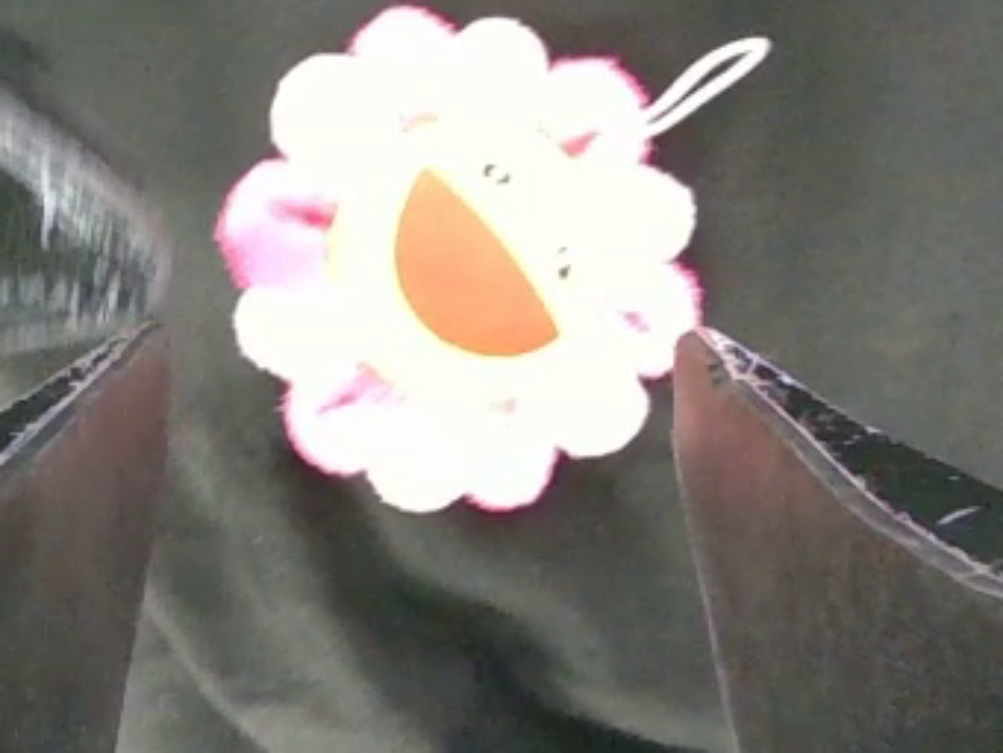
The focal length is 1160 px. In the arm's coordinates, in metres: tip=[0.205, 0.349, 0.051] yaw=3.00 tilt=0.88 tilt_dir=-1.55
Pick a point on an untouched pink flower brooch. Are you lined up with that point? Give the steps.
Untouched pink flower brooch: at (463, 263)
Spot straight below the gripper: (442, 339)
Offset right in the picture ≈ 0.002 m
Offset up in the picture ≈ 0.011 m
Picture right, in the arm's axes = (cos(yaw), sin(yaw)) = (cos(3.00), sin(3.00)) = (-0.990, 0.141)
Picture up, in the arm's axes = (-sin(yaw), cos(yaw)) = (-0.141, -0.990)
Move = offset right × picture right + offset up × picture up = 0.002 × (-0.990, 0.141) + 0.011 × (-0.141, -0.990) = (-0.004, -0.011) m
Target = tip + move = (0.205, 0.349) + (-0.004, -0.011) = (0.201, 0.338) m
Distance to move = √((-0.004)² + (-0.011)²) = 0.012 m
Lined up (within 0.02 m)? 0.012 < 0.02, so yes
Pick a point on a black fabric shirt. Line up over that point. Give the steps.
Black fabric shirt: at (942, 101)
Spot straight below the gripper: (442, 339)
Offset right in the picture ≈ 0.071 m
Offset up in the picture ≈ 0.034 m
Picture right, in the arm's axes = (cos(yaw), sin(yaw)) = (cos(3.00), sin(3.00)) = (-0.990, 0.141)
Picture up, in the arm's axes = (-sin(yaw), cos(yaw)) = (-0.141, -0.990)
Move = offset right × picture right + offset up × picture up = 0.071 × (-0.990, 0.141) + 0.034 × (-0.141, -0.990) = (-0.075, -0.024) m
Target = tip + move = (0.205, 0.349) + (-0.075, -0.024) = (0.130, 0.325) m
Distance to move = √((-0.075)² + (-0.024)²) = 0.079 m
Lined up before moving (within 0.02 m)? 0.079 ≥ 0.02, so no
